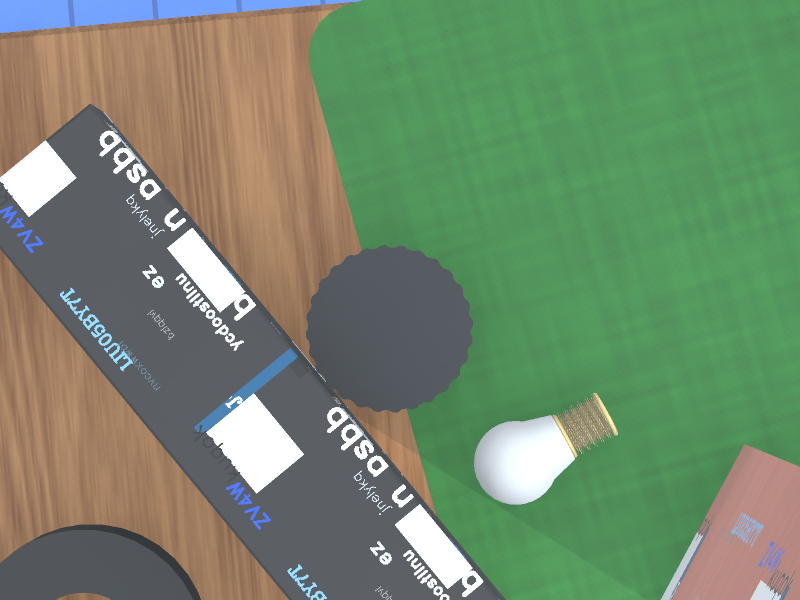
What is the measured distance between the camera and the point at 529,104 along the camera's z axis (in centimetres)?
77.4

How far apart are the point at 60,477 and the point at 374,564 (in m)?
0.100

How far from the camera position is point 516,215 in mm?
774

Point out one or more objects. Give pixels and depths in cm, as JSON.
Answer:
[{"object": "bulb", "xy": [537, 451], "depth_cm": 75.3}]

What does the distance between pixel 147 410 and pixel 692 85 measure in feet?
0.590

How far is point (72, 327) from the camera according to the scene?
2.412ft

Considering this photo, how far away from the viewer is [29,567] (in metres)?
0.755

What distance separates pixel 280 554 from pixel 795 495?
0.502 feet

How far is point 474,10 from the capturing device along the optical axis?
774 millimetres

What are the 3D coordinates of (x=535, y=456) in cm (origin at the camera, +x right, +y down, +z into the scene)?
(3.7, 4.3, 75.2)

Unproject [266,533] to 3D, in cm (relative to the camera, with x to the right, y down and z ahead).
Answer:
(-3.6, 6.3, 73.5)

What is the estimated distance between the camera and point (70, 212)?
0.735m

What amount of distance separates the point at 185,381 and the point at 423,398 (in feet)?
0.221

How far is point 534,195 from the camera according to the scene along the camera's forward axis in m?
0.774

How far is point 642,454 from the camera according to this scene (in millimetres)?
774
